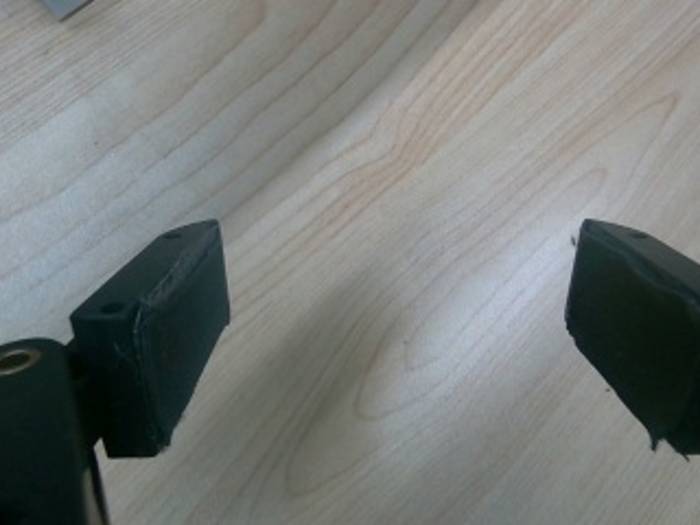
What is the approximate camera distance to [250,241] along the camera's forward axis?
149 millimetres

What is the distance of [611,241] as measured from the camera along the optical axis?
0.294 ft

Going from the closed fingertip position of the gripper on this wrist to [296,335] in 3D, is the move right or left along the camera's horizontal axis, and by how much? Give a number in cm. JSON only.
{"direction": "left", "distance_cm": 2.5}

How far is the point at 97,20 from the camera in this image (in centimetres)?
15.3

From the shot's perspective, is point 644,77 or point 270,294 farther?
point 644,77

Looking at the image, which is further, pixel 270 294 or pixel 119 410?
pixel 270 294

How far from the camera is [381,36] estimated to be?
0.167 meters

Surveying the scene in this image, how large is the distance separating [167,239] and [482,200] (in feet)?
0.351

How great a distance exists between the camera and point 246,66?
0.158 metres

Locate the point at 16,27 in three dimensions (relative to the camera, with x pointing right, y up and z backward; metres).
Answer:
(-0.102, 0.072, -0.149)

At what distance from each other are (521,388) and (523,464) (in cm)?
2.4

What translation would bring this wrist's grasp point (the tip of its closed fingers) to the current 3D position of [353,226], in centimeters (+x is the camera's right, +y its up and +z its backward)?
(-0.8, 0.7, -4.7)

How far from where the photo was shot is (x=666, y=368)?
0.075m

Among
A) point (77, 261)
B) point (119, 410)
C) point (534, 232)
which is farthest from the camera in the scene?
point (534, 232)

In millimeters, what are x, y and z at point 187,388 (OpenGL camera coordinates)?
(-29, -23, -86)

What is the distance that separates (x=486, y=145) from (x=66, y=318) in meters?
0.144

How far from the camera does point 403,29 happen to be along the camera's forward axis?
0.169 metres

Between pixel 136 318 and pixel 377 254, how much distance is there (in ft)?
0.308

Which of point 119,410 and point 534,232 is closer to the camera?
point 119,410

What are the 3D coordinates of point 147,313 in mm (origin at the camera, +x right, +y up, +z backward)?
(-30, -8, -72)

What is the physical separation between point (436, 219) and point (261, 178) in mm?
59

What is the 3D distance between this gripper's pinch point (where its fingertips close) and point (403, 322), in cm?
5.1

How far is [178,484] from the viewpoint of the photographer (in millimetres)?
135

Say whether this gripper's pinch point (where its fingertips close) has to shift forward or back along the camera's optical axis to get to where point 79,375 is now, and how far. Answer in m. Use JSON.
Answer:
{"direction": "back", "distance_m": 0.036}

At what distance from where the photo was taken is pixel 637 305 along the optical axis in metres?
0.081

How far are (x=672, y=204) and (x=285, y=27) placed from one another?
0.513 feet

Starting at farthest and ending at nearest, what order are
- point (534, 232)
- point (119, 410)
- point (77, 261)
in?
point (534, 232), point (77, 261), point (119, 410)
